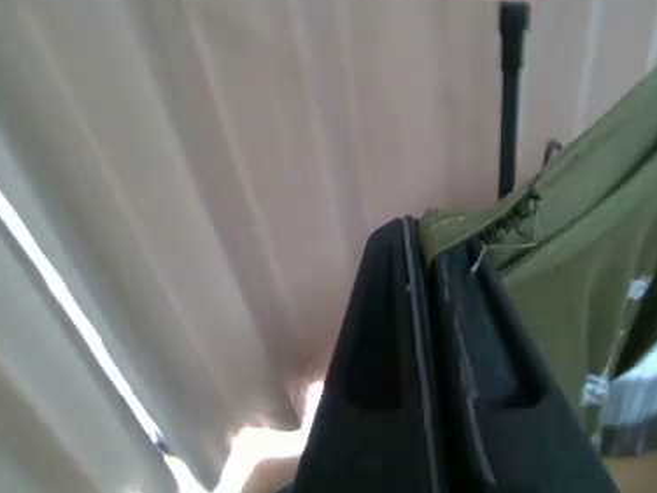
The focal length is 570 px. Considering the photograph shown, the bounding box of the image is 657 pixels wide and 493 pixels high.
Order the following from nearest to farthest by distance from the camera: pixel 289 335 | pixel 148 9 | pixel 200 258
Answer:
1. pixel 148 9
2. pixel 200 258
3. pixel 289 335

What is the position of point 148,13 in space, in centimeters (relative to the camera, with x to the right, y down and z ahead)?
(-18.9, -24.5, 62.4)

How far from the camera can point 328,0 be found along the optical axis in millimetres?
719

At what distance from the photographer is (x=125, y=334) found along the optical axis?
827 millimetres

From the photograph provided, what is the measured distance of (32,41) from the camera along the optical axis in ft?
2.02

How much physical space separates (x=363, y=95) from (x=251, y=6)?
20.9 cm

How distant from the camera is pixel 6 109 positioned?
59.6 cm

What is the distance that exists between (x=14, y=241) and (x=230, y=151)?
27.6cm

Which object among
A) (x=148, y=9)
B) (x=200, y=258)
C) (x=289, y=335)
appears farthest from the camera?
(x=289, y=335)

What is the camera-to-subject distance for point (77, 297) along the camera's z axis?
75.5 centimetres

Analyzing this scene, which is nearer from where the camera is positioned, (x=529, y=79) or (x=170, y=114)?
(x=170, y=114)

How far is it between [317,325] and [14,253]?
0.51 m

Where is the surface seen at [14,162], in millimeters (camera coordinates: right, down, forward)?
(-321, -86, 616)

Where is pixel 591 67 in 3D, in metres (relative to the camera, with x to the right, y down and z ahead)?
(0.485, -0.332, 1.033)

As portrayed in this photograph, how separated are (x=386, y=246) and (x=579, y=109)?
1.10 metres

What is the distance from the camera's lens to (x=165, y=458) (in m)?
1.01

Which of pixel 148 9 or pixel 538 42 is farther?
pixel 538 42

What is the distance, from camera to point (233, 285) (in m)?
0.87

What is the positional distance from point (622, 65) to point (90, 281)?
3.316ft

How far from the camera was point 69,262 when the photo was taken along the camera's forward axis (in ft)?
2.37

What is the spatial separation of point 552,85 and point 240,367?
2.418ft

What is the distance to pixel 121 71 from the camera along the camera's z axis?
63.9 cm

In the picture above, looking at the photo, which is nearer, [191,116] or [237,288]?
[191,116]
